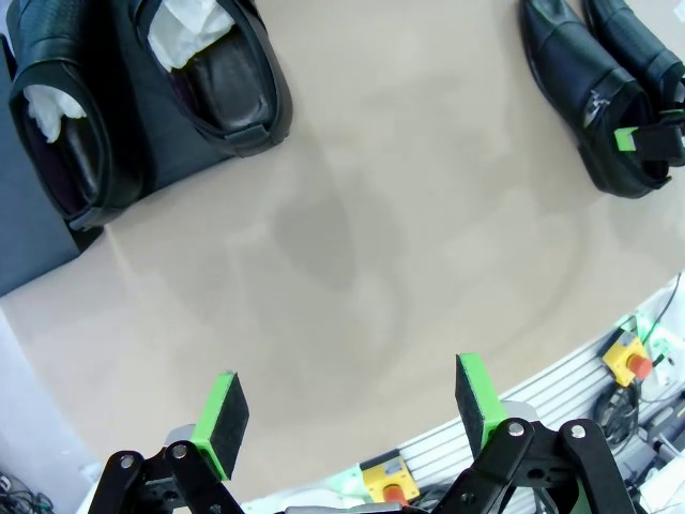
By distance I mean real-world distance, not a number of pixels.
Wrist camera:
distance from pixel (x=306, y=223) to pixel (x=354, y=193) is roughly 5.7 centimetres
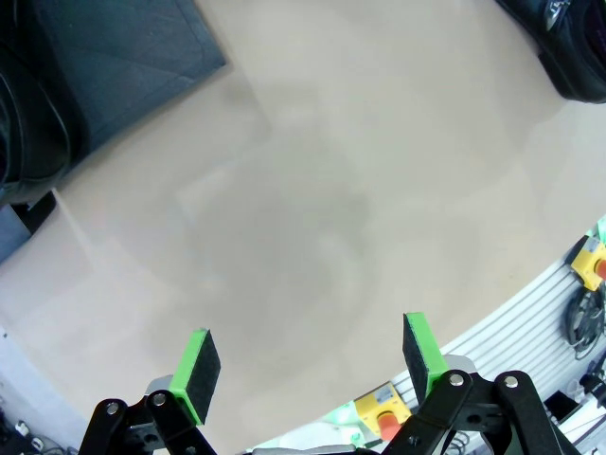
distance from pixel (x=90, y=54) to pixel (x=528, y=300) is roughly 72.1 centimetres
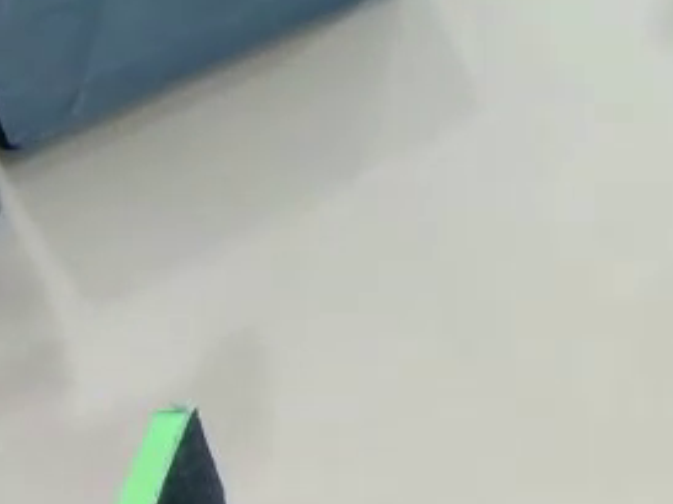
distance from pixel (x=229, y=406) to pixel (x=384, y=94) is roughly 16.5 centimetres
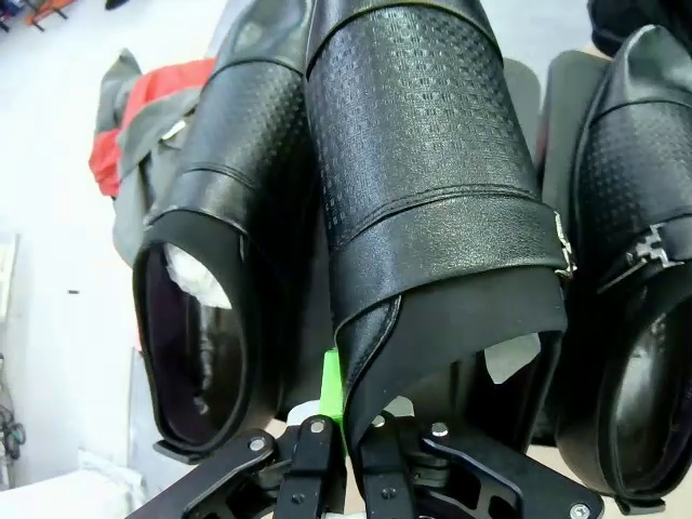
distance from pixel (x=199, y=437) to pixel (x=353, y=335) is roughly 12.9 centimetres
